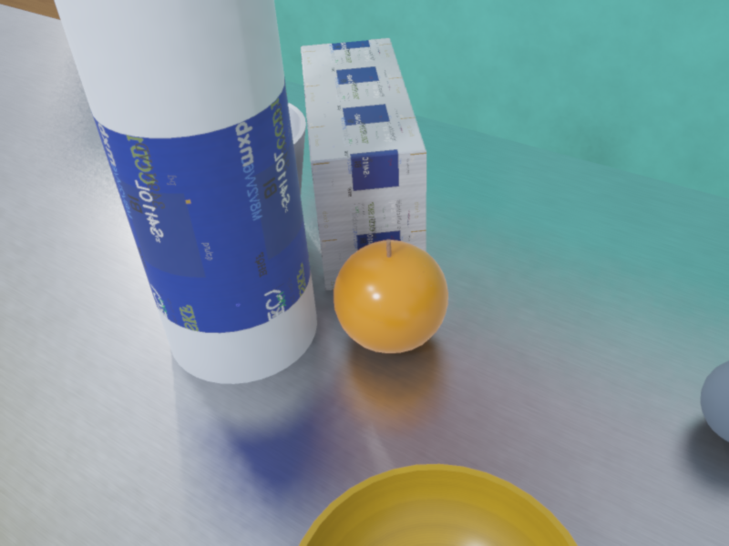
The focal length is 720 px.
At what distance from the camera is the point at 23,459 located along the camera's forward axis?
0.366 m

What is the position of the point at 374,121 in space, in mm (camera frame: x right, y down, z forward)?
(6, -88, 418)

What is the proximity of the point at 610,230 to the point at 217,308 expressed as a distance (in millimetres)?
273

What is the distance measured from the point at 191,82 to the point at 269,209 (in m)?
0.075

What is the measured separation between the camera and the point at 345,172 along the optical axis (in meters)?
0.395

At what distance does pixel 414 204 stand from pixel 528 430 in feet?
0.463

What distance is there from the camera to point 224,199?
1.050 feet

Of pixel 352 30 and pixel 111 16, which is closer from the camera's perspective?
pixel 111 16

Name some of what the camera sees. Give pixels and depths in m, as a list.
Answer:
- box [363, 150]: 0.395 m

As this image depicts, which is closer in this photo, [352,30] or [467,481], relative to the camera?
[467,481]

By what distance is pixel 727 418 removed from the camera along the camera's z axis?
13.02 inches

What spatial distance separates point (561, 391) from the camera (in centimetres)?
38.1

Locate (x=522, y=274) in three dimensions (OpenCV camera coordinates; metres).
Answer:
(0.100, 0.001, 0.453)

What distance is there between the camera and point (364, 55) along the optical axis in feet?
1.599

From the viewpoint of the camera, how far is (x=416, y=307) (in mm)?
372

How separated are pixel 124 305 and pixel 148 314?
0.019 meters

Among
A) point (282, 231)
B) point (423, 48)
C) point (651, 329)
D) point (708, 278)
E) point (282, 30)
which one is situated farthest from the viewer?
point (282, 30)

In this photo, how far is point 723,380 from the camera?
335 millimetres
